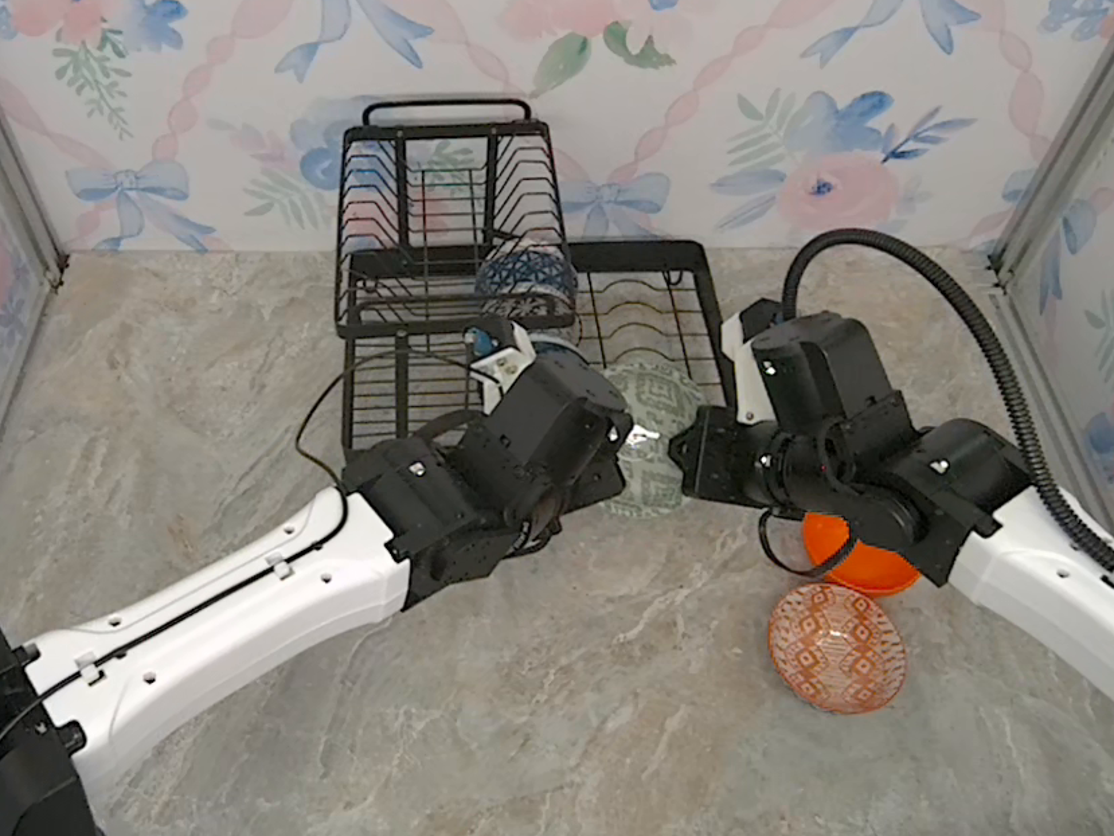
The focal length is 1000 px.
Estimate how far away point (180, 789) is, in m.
0.84
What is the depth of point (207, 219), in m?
1.23
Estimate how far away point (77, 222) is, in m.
1.22
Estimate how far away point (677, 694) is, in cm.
89.5
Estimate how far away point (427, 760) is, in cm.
86.0
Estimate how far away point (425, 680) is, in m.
0.90
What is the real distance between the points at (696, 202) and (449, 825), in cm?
74.6
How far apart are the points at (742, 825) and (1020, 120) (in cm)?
80.0
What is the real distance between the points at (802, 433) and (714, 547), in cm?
40.1
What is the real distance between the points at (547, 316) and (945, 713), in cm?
49.6
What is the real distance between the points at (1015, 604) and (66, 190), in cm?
106.2
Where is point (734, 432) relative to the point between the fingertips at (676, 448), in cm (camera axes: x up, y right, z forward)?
2.0, 2.0, -9.9
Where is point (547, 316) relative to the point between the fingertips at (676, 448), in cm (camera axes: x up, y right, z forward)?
10.7, -9.9, 4.7
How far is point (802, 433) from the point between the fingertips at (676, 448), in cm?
19.5
